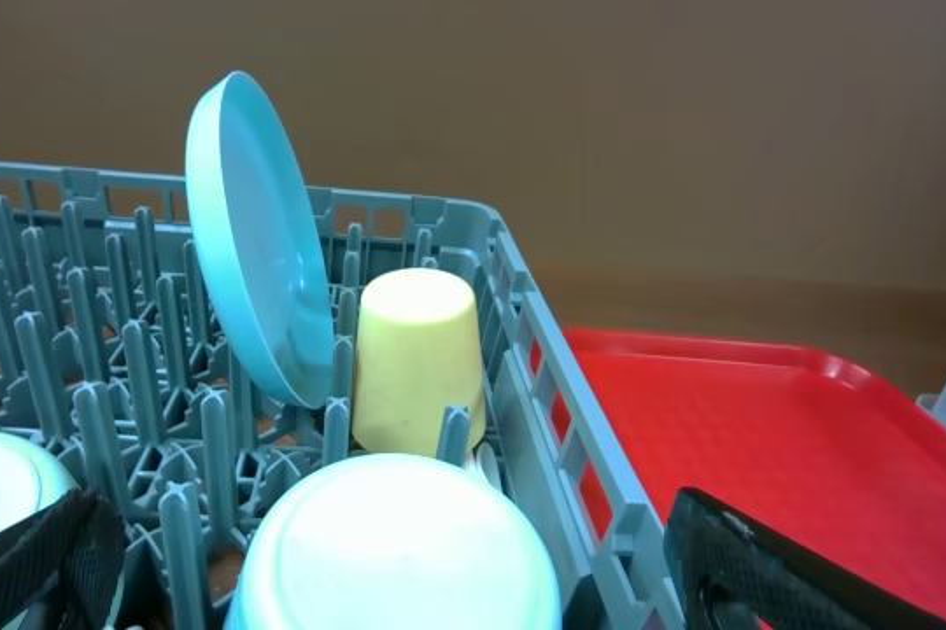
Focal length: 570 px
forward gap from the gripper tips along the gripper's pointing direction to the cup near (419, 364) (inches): 6.4
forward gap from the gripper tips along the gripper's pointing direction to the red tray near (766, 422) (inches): 10.4
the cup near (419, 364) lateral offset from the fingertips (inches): 0.5 to the right
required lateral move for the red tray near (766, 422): right
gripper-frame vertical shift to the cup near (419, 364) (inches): 2.7 down
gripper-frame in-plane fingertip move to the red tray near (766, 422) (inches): 10.6 to the right and 7.0 down
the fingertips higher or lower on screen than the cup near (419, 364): lower
